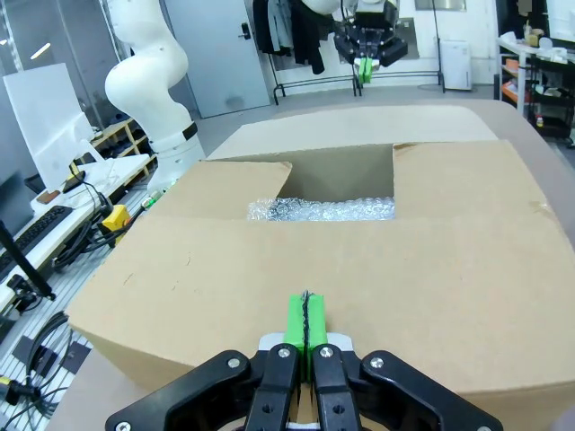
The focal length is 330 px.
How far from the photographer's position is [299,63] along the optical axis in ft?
11.80

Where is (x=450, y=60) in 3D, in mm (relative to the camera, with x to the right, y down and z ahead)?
(1861, -1882, 3077)

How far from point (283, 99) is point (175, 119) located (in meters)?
3.64

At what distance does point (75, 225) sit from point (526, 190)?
96.4 cm

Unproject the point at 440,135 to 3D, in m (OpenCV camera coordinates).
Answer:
(0.161, -0.094, 0.309)

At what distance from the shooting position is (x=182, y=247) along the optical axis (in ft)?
0.78

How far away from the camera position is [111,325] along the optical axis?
0.19m

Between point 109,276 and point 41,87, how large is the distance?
0.96 m

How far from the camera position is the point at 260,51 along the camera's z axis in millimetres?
3576

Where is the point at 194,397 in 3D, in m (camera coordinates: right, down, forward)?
(-0.028, 0.051, 0.085)

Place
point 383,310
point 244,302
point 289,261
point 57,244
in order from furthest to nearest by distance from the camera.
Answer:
point 57,244 → point 289,261 → point 244,302 → point 383,310

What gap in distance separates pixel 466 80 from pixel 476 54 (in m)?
0.46

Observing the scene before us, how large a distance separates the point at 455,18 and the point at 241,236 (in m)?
4.16

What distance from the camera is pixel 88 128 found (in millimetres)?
1083

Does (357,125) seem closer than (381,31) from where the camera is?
Yes

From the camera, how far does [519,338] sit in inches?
4.86

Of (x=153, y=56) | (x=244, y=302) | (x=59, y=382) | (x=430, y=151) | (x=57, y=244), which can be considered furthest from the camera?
(x=57, y=244)

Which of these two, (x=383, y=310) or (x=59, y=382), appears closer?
(x=383, y=310)

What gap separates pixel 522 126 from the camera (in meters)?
0.50

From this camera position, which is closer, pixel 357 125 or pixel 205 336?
pixel 205 336

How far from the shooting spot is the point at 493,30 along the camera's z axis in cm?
285.1

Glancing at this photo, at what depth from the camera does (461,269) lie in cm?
16.6

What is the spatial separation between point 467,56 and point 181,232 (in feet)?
13.02
